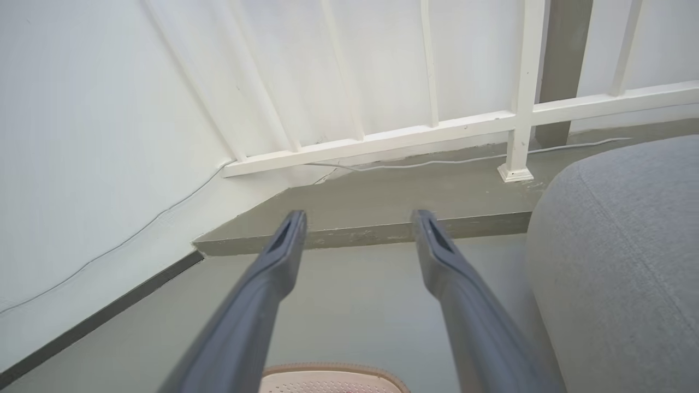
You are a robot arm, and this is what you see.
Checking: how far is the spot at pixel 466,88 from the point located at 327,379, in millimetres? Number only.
822

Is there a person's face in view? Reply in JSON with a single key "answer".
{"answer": "no"}

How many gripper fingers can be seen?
Two fingers

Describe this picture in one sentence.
Two grey gripper fingers point toward a grey ledge with a white railing and a thin cable, with a rounded grey fabric object on the right and the edge of a pinkish item at the bottom.

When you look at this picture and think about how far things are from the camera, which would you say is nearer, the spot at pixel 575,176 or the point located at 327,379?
spot at pixel 575,176

